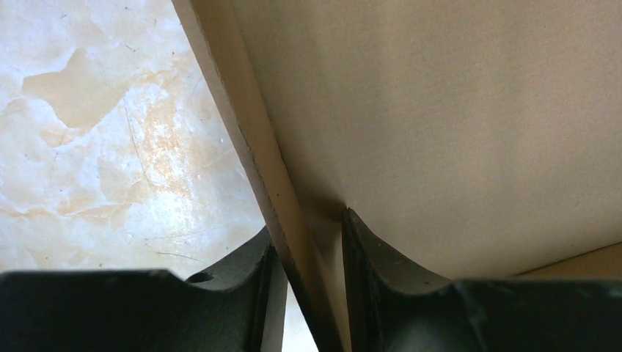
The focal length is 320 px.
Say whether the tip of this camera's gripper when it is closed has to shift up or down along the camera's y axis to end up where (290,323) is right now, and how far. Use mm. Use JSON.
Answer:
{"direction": "down", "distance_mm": 59}

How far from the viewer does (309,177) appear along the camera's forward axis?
145mm

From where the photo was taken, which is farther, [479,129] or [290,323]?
[290,323]

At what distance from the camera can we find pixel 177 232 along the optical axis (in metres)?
0.152

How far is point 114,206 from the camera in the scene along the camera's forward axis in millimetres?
147

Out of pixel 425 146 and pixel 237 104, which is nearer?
pixel 237 104

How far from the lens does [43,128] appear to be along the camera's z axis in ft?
0.447

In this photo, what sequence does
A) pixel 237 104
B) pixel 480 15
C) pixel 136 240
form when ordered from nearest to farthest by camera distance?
1. pixel 237 104
2. pixel 480 15
3. pixel 136 240

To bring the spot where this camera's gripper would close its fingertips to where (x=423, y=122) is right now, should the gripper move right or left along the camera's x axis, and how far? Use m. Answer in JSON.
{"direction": "right", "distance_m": 0.048}

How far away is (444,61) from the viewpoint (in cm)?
13.4

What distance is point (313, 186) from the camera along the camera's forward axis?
0.481ft

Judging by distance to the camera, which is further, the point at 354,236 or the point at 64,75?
the point at 64,75

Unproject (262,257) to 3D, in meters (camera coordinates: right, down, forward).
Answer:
(-0.015, 0.022, 0.087)

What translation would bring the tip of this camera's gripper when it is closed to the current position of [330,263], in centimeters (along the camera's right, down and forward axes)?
(0.7, 2.5, 0.9)

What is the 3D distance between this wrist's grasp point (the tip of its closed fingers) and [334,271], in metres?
0.032

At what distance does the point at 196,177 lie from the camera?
146 mm

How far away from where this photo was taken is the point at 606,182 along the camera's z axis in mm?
155

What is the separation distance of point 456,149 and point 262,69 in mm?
94

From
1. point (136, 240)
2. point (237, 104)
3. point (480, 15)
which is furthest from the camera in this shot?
point (136, 240)

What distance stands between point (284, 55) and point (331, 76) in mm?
21

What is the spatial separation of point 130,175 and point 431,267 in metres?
0.153

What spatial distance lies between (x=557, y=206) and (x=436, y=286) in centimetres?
13.7

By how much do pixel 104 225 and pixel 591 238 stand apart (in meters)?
0.245

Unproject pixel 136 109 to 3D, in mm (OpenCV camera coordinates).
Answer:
(-78, -29, 136)

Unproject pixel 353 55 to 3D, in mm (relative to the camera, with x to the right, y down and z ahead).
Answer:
(16, -50, 131)

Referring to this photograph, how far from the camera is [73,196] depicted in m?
0.145

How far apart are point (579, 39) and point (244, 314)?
6.70 inches
